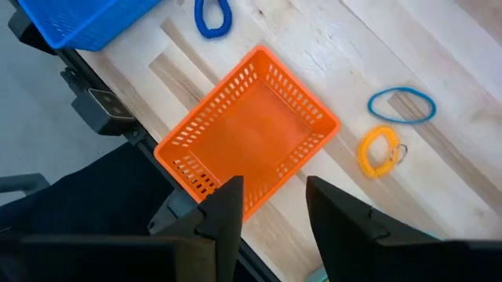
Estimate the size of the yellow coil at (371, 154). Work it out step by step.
Real span: about 5.1 cm
Edges: (357, 162), (398, 141)
Apparent span = sqrt((398 - 357)^2 + (162 - 141)^2) = 46 px
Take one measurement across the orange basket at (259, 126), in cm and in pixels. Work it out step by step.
Real span: about 15.1 cm
Edges: (190, 195), (301, 84)
Apparent span = sqrt((301 - 190)^2 + (195 - 84)^2) = 157 px
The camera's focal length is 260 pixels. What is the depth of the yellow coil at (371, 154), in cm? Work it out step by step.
Depth = focal length * real span / apparent span = 260 * 5.1 / 46 = 28.8 cm
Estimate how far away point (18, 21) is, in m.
0.316
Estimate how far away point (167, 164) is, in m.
0.250
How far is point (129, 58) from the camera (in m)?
0.316
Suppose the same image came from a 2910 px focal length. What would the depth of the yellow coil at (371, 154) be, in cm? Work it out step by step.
Depth = focal length * real span / apparent span = 2910 * 5.1 / 46 = 322.6 cm
